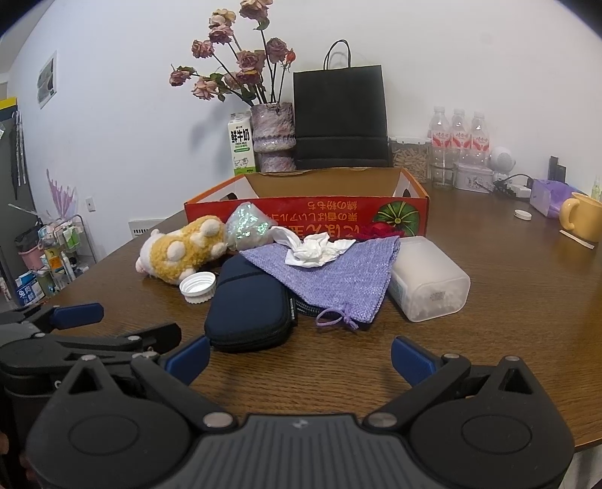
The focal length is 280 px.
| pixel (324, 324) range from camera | 8.5 in |
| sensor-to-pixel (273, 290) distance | 9.3 in |
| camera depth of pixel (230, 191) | 19.4 in |
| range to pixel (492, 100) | 22.3 in |
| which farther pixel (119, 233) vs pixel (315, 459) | pixel (119, 233) |
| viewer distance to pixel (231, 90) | 26.4 in |
